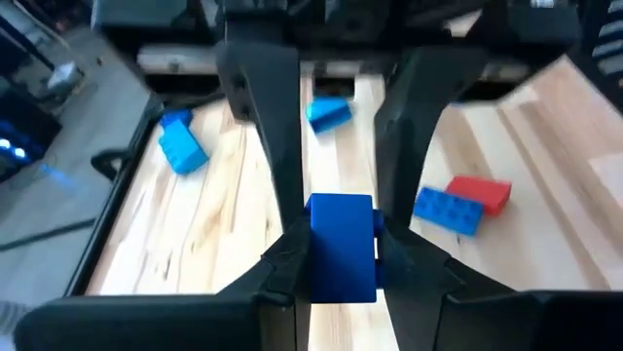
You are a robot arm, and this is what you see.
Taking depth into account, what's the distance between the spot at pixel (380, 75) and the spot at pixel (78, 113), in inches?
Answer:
158.5 in.
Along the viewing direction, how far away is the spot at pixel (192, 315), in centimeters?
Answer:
3.5 cm.
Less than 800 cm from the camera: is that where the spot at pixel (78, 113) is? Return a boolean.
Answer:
True
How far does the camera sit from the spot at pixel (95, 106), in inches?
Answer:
125.6 in.
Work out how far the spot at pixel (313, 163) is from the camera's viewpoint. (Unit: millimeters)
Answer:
461 mm.
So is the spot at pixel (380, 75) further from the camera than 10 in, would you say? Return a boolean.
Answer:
False
